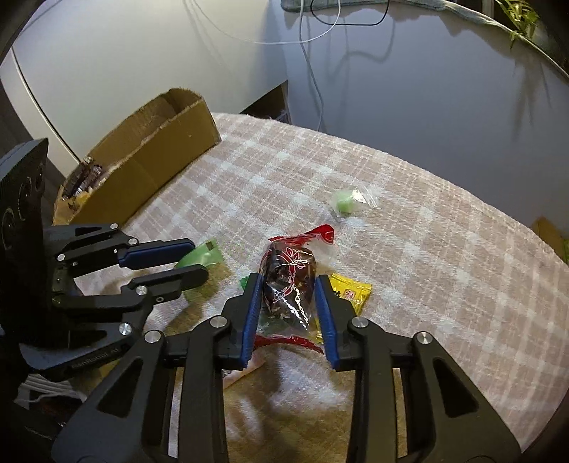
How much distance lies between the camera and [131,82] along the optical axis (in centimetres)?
26.8

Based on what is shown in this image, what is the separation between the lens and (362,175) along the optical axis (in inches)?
7.27

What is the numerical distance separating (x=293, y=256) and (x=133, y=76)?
17.45 inches

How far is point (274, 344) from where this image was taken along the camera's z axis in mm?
126

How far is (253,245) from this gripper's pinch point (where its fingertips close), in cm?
5.1

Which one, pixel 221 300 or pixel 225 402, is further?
pixel 221 300

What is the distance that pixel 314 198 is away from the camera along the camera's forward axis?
0.592 ft

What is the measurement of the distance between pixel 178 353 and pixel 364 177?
0.605 feet

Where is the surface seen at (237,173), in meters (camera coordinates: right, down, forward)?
(-0.050, -0.052, 0.213)

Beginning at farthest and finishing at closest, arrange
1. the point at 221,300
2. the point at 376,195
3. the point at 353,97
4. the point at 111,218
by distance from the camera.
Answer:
the point at 353,97
the point at 111,218
the point at 376,195
the point at 221,300

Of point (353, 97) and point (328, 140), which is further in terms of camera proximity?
point (353, 97)

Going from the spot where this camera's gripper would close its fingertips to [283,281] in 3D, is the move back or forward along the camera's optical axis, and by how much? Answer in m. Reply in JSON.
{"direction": "back", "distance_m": 0.018}

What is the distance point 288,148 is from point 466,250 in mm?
195

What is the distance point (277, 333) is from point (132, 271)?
15.8 centimetres

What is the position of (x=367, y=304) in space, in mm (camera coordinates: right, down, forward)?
(53, 52, 130)

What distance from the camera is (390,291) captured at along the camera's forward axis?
13.0cm

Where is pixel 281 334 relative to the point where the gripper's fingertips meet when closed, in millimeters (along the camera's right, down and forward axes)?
(-4, 26, -15)

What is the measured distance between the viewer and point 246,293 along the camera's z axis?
98mm

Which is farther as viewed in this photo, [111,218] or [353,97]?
[353,97]

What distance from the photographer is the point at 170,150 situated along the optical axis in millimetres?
207

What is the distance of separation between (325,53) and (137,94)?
1.623 feet

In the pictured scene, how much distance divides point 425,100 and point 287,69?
438mm

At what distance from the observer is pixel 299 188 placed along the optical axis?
18.9 centimetres

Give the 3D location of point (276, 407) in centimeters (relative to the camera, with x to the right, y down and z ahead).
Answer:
(-0.6, 11.6, 10.3)

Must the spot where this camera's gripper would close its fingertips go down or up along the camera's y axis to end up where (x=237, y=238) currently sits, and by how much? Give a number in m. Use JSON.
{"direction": "up", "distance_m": 0.026}

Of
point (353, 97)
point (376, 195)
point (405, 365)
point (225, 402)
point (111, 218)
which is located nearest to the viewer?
point (405, 365)

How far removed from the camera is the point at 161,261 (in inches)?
5.58
